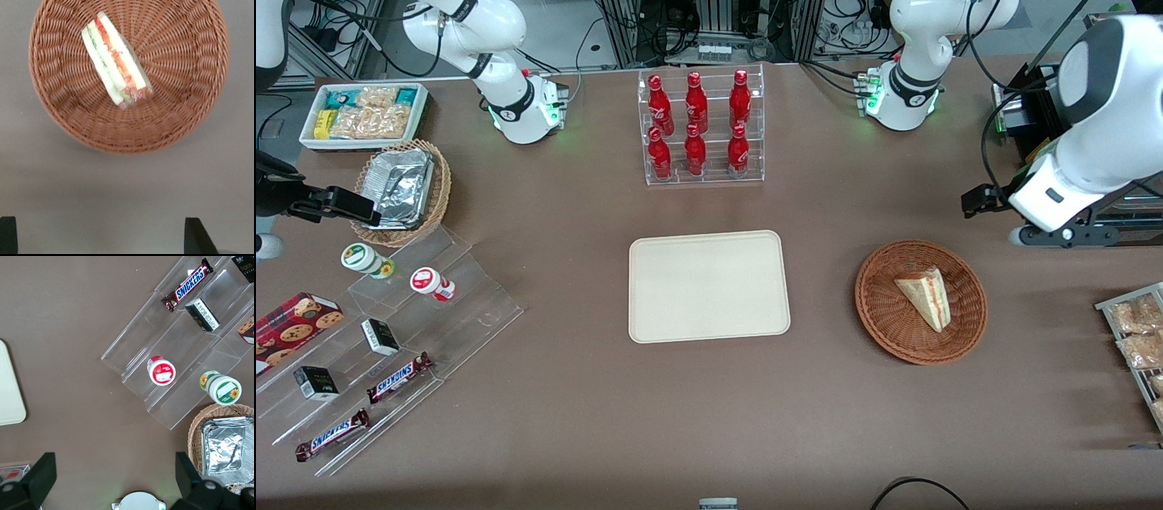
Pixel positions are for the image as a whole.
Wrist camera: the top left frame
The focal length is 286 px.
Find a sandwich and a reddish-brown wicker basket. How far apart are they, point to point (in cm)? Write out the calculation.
Sandwich: pixel (115, 60), depth ≈ 37.4 cm
Reddish-brown wicker basket: pixel (180, 118), depth ≈ 46.0 cm
Offset across the image ≈ 12.4 cm
Depth offset = 46.0 − 37.4 = 8.6 cm
Distance = √(offset across the image² + depth offset²) = √(12.4² + 8.6²) = 15.1 cm
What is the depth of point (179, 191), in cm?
54.8
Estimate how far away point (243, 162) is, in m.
0.524
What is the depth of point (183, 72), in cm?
45.9
